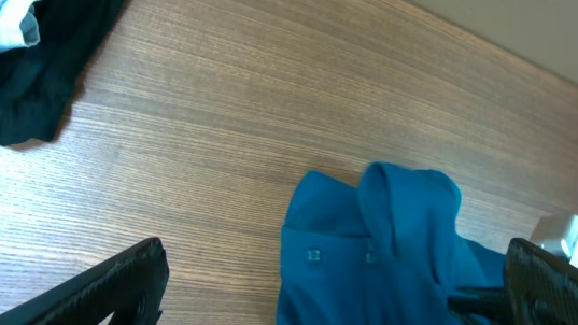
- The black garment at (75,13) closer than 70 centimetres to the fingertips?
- Yes.
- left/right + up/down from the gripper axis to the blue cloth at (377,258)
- Right: 4.0 centimetres, down: 19.9 centimetres.
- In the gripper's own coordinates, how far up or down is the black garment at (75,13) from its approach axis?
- Up: 3.5 centimetres.
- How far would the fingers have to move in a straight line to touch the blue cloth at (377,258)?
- ~27.9 centimetres.
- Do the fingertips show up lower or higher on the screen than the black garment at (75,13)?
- Lower.
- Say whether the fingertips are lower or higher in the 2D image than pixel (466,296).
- Higher.
